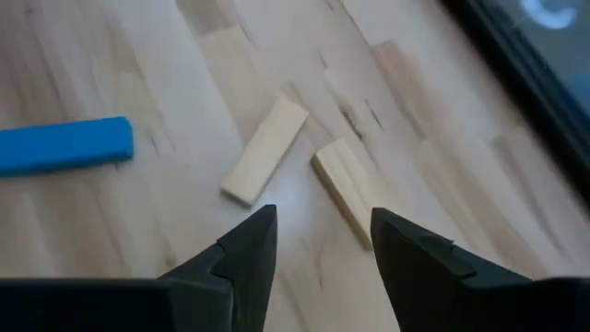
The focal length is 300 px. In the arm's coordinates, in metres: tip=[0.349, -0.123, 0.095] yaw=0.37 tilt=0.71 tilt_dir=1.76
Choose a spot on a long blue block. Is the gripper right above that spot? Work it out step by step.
Long blue block: pixel (41, 148)
Where the gripper would land: (292, 243)
Gap right in the image ≈ -0.151 m
Gap up in the image ≈ 0.049 m
Image right, in the arm's axes = (cos(yaw), sin(yaw)) = (cos(0.37), sin(0.37)) = (0.932, 0.362)
Image up, in the arm's axes = (-sin(yaw), cos(yaw)) = (-0.362, 0.932)
Move = gap right × image right + gap up × image up = -0.151 × (0.932, 0.362) + 0.049 × (-0.362, 0.932) = (-0.158, -0.009) m
Goal = tip + move = (0.349, -0.123) + (-0.158, -0.009) = (0.191, -0.132) m
Length of the move = √((-0.158)² + (-0.009)²) = 0.158 m
Lined up (within 0.02 m)? 0.158 ≥ 0.02, so no
